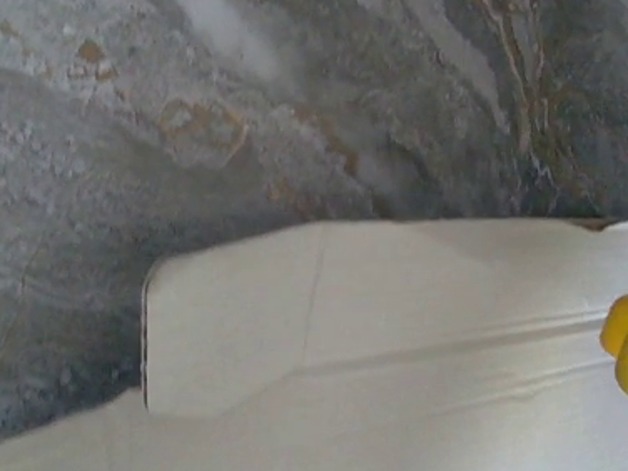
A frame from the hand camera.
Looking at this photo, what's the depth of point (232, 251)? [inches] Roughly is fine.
5
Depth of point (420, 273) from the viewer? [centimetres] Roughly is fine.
18
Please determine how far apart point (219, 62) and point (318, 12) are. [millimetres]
32
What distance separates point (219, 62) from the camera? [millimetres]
165
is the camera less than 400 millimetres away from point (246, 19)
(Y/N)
Y
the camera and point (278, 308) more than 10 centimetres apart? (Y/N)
Y
